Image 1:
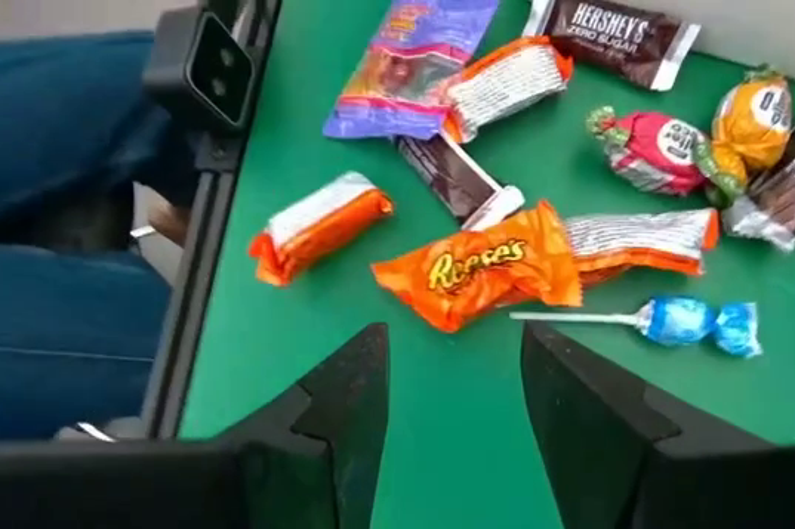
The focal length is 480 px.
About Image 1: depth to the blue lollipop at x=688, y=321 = 19 cm.
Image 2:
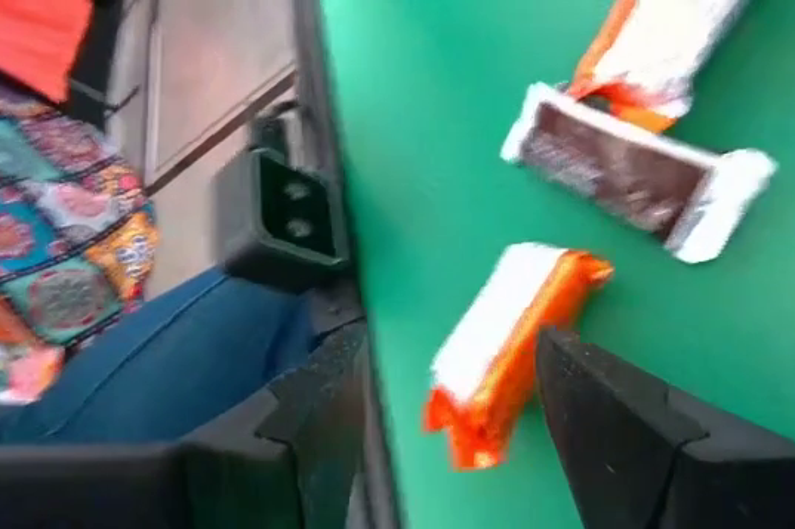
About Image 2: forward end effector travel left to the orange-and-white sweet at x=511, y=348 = 2 cm.
